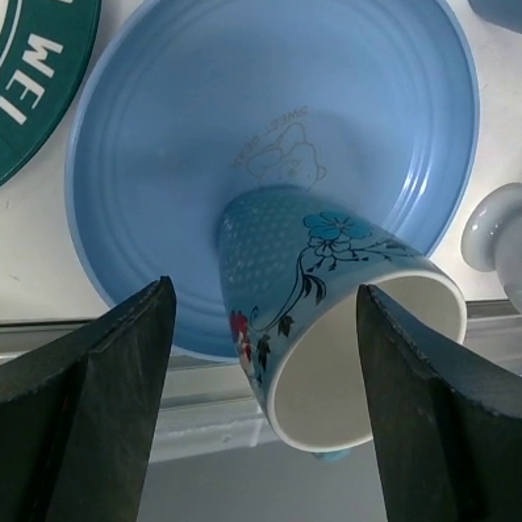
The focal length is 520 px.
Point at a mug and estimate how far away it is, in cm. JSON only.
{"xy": [296, 254], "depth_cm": 18.2}
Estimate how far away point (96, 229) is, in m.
0.214
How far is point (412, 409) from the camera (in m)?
0.088
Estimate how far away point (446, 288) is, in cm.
17.9
